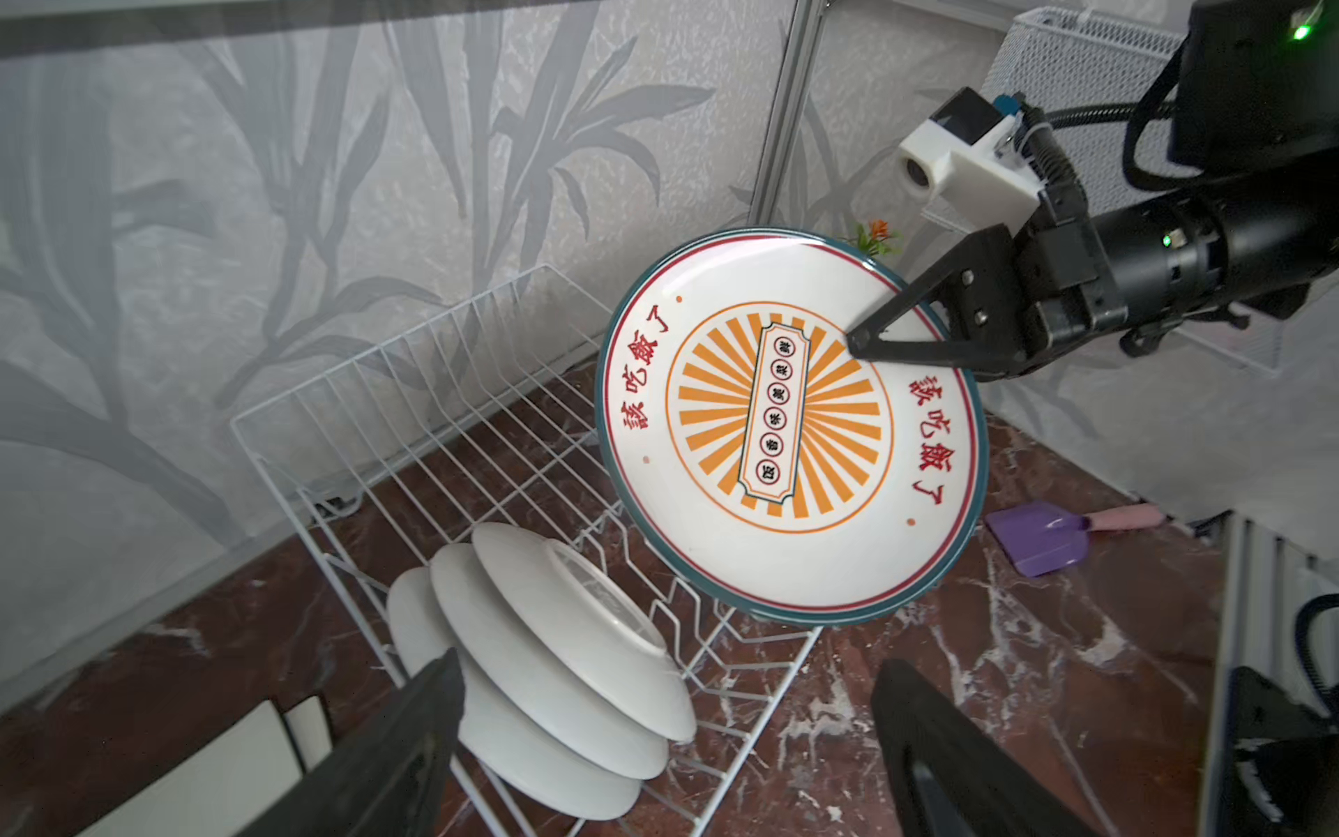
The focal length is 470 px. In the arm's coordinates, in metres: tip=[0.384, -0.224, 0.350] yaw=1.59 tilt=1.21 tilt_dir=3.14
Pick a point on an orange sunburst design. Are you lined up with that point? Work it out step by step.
Orange sunburst design: pixel (790, 434)
Going straight down, the gripper lands at: (635, 809)
Gap right in the image ~ 0.074 m
Gap up in the image ~ 0.136 m
Image right, in the arm's axes = (cos(yaw), sin(yaw)) = (cos(1.59), sin(1.59)) = (-0.019, 1.000)
Image up, in the arm's axes = (-sin(yaw), cos(yaw)) = (-1.000, -0.019)
Move = gap right * image right + gap up * image up = 0.074 * (-0.019, 1.000) + 0.136 * (-1.000, -0.019) = (-0.137, 0.071) m
Goal = tip + move = (0.384, -0.224) + (-0.137, 0.071) = (0.247, -0.153) m
Length of the move = sqrt((-0.137)**2 + 0.071**2) = 0.154 m
Lined up (within 0.02 m)? 0.154 >= 0.02, so no
